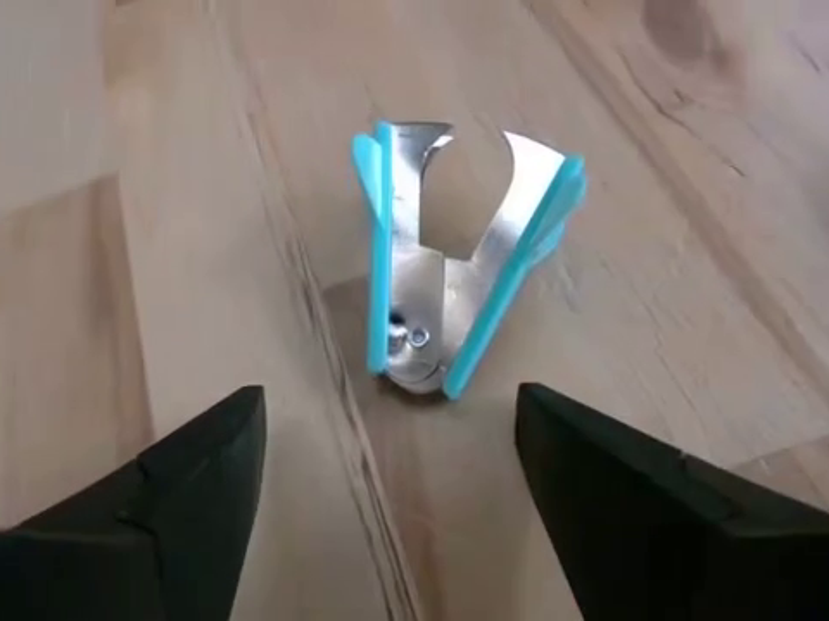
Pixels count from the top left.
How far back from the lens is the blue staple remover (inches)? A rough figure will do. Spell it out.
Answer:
Four inches.
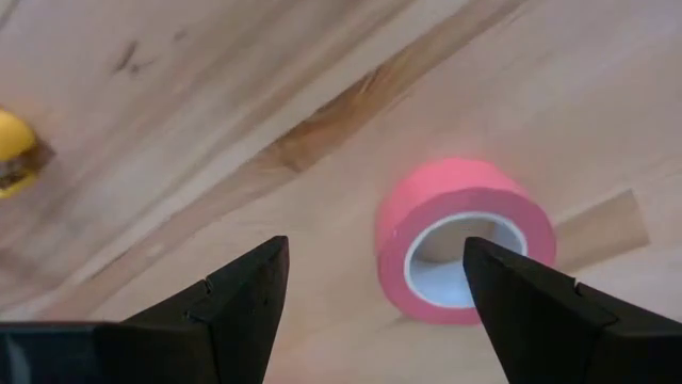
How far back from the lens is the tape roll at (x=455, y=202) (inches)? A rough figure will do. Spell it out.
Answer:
Four inches.
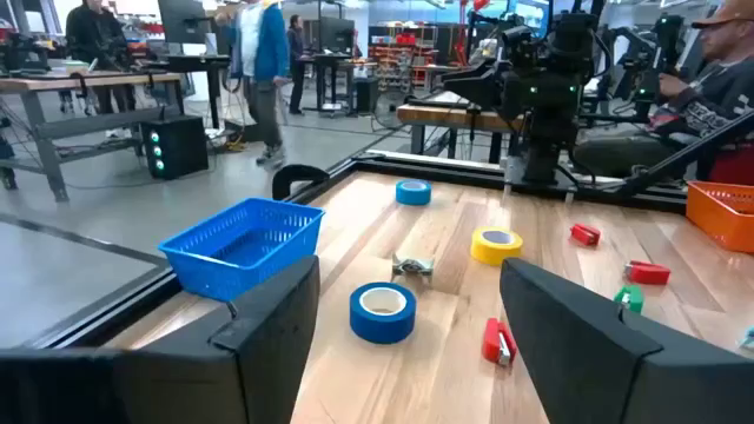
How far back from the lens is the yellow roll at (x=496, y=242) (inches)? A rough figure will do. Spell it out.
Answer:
Nineteen inches.
